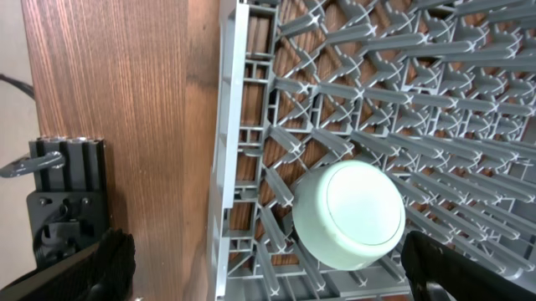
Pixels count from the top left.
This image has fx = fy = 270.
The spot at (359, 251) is 12.4 cm above the table.
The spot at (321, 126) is 1.7 cm above the table.
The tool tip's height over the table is 23.7 cm.
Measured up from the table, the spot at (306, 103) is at 1.8 cm.
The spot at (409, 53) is 2.0 cm above the table.
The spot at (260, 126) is 1.6 cm above the table.
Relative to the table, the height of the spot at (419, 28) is 1.5 cm.
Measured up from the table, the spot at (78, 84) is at 0.0 cm.
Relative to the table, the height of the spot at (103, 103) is 0.0 cm.
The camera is 31.8 cm above the table.
